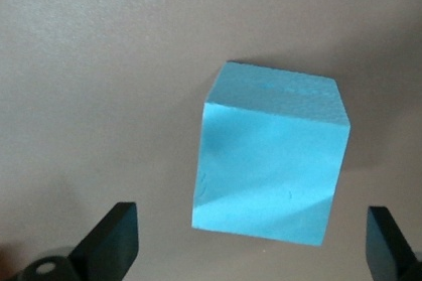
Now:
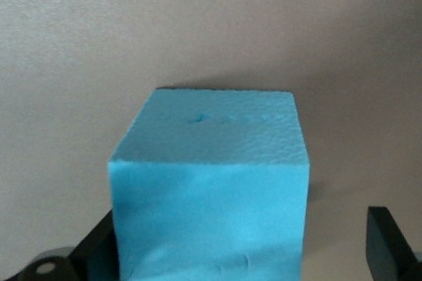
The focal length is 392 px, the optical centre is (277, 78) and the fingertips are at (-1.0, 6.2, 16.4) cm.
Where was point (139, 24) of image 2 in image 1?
[218, 15]
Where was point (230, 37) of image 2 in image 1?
[288, 29]
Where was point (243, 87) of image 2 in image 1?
[296, 69]
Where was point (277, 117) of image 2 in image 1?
[324, 94]
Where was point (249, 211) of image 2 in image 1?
[300, 156]
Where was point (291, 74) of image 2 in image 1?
[335, 62]
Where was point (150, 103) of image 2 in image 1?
[225, 71]
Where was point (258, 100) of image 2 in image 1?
[308, 80]
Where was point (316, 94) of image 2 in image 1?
[354, 81]
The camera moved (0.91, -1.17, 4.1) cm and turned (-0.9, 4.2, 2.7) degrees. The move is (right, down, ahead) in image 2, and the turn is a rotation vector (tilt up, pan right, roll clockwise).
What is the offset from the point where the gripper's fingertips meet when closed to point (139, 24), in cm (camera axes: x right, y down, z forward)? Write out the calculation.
In image 1: (218, 15)
Lens distortion: small
With the camera's turn undone = (218, 15) rotated by (0.9, -4.2, -2.7) degrees = (185, 11)
Shift in x = 185 − 139 = 46 px
Pixels from centre = 185 − 277 = -92 px
Depth = (focal length × move right − pixels from centre × move ahead) / shift = (392 × 0.91 − (-92) × 4.1) / 46 = (356.72 − (-377.2)) / 46 = 733.92 / 46 = 16.0 cm
Right of the camera = (x − centre x) × depth / focal length = (139 − 277) × 16.0 / 392 = -5.6 cm
Down from the camera = (y − centre y) × depth / focal length = (24 − 78) × 16.0 / 392 = -2.2 cm
Offset = (right, down, depth) − fingertips = (-5.6, -2.2, 16.0) − (-1.0, 6.2, 16.4) = (-4.6, -8.4, -0.4) cm
Between the fingers? no
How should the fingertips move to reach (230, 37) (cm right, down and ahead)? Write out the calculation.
In image 1: (288, 29)
Lens distortion: small
With the camera's turn undone = (288, 29) rotated by (0.9, -4.2, -2.7) degrees = (257, 23)
Shift in x = 257 − 230 = 27 px
Pixels from centre = 257 − 277 = -20 px
Depth = (focal length × move right − pixels from centre × move ahead) / shift = (392 × 0.91 − (-20) × 4.1) / 27 = (356.72 − (-82)) / 27 = 438.72 / 27 = 16.2 cm
Right of the camera = (x − centre x) × depth / focal length = (230 − 277) × 16.2 / 392 = -1.9 cm
Down from the camera = (y − centre y) × depth / focal length = (37 − 78) × 16.2 / 392 = -1.7 cm
Offset = (right, down, depth) − fingertips = (-1.9, -1.7, 16.2) − (-1.0, 6.2, 16.4) = (-0.9, -7.9, -0.2) cm
Between the fingers? no
